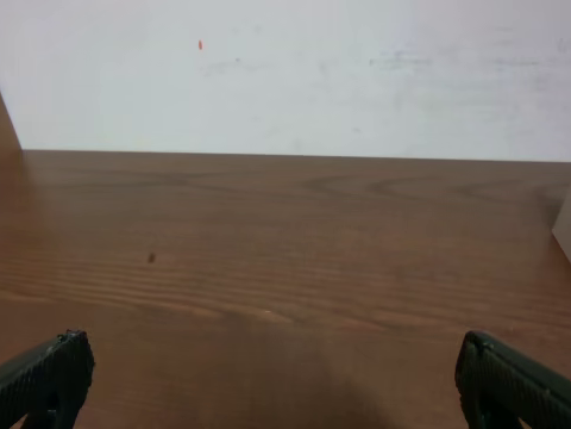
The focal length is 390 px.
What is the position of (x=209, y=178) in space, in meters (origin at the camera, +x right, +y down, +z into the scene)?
(-0.113, -0.054, 0.570)

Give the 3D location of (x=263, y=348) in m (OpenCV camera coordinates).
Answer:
(-0.018, 0.104, 0.300)

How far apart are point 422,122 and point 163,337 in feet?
1.567

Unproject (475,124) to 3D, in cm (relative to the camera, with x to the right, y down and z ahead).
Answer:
(28.0, -13.3, 58.3)

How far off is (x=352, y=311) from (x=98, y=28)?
21.61 inches

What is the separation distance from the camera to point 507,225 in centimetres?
44.5

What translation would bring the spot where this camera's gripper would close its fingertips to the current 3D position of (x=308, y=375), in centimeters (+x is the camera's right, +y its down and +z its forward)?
(2.2, 8.2, 18.4)

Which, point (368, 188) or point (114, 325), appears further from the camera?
point (368, 188)

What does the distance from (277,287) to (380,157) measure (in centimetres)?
34.1

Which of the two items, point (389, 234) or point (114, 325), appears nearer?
point (114, 325)

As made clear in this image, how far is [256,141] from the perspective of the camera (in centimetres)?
63.5

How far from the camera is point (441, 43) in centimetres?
53.2

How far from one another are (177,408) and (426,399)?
0.546ft

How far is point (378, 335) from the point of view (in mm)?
307

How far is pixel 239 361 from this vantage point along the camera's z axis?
0.290 metres

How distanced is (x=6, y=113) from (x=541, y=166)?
0.878 m

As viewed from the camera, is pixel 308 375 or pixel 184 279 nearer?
pixel 308 375

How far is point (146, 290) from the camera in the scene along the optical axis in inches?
14.21

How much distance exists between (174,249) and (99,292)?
0.088 meters

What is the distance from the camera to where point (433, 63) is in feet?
1.792

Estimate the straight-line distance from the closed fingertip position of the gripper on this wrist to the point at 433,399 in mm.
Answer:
212

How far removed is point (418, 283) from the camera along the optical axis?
36.0 centimetres

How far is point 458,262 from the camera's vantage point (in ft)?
1.263

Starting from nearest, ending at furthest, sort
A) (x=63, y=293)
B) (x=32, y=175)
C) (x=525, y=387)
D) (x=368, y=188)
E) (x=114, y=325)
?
(x=525, y=387), (x=114, y=325), (x=63, y=293), (x=368, y=188), (x=32, y=175)

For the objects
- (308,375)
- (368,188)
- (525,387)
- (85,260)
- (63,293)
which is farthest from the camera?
(368,188)

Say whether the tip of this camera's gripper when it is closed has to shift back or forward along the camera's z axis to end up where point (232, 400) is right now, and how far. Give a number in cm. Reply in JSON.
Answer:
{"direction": "forward", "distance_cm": 16.7}

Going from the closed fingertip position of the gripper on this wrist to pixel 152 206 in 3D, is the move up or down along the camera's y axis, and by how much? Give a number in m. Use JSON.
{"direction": "up", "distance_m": 0.044}
